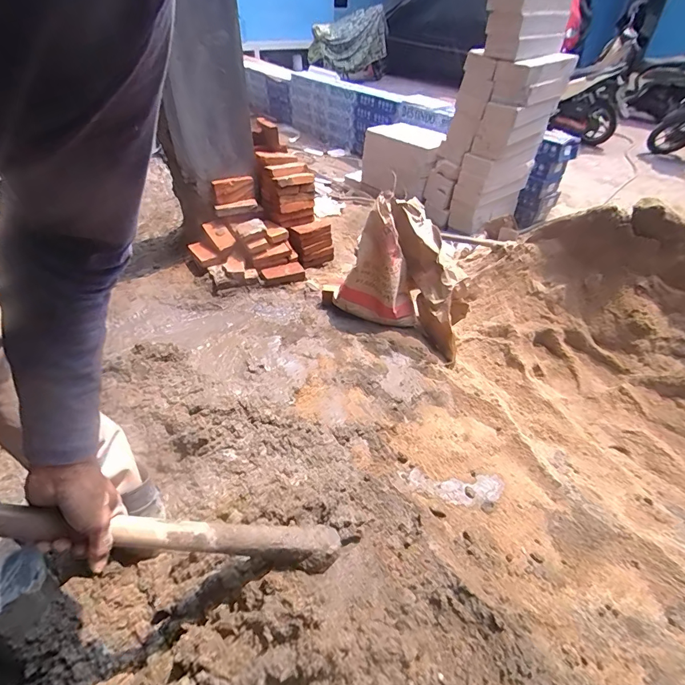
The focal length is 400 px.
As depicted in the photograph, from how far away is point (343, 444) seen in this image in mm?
1158

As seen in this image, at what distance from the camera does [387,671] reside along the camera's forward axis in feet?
2.327

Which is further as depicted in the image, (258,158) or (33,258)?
(258,158)

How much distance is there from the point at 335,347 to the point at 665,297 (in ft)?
4.507

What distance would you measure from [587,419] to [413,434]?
0.734 m

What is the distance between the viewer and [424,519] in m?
0.955

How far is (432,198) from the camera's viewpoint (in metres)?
2.724

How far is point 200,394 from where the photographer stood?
1.178m

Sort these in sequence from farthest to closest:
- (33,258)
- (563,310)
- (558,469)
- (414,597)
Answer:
1. (563,310)
2. (558,469)
3. (414,597)
4. (33,258)

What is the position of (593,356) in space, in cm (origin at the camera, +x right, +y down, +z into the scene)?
(105.3, 5.9, 167.9)

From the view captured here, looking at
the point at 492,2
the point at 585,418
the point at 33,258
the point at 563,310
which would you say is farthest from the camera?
the point at 492,2

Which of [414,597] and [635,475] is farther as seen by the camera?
[635,475]

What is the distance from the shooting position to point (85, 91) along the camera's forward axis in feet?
0.680

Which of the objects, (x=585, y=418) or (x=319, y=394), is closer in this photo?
(x=319, y=394)

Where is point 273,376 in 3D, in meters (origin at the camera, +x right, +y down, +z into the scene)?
(-0.238, 0.117, 1.385)

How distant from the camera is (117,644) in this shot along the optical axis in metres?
0.646

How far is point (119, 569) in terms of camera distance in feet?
2.417

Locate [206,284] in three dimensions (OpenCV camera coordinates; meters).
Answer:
(-0.591, -0.252, 1.741)

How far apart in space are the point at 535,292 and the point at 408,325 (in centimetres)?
55.4

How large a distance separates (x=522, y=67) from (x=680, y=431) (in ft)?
6.070

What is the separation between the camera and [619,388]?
1563mm

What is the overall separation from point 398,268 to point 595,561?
1.070 m

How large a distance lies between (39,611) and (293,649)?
41.8cm
